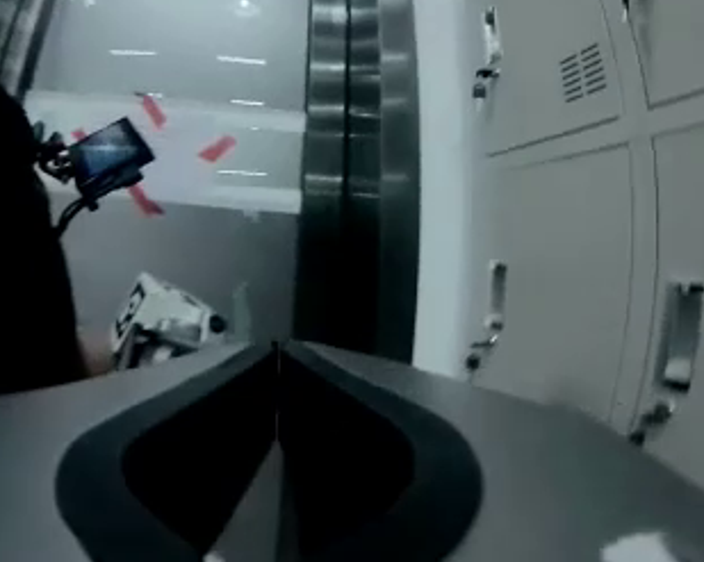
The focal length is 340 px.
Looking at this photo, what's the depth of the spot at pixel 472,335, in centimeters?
About 45.0 cm

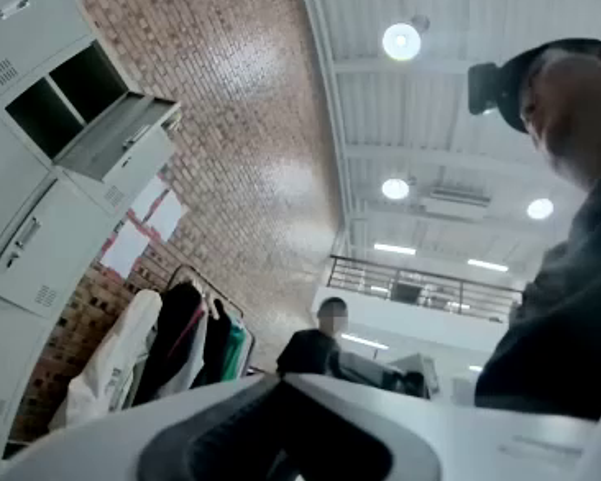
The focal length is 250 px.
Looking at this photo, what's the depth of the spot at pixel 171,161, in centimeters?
About 139.1 cm

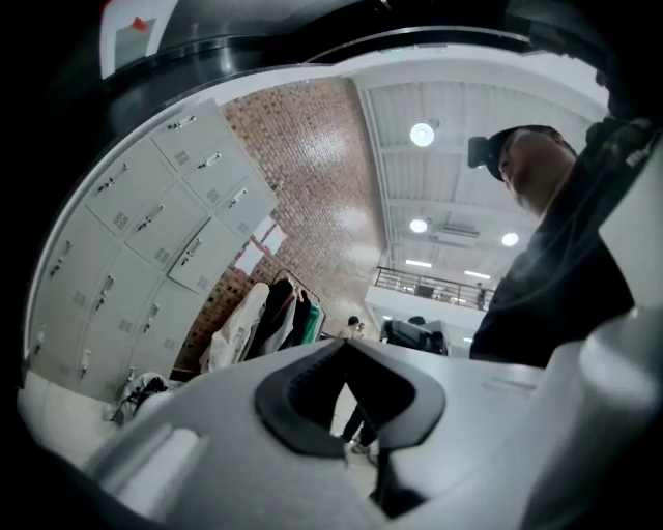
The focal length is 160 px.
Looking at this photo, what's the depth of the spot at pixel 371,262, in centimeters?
About 476.6 cm

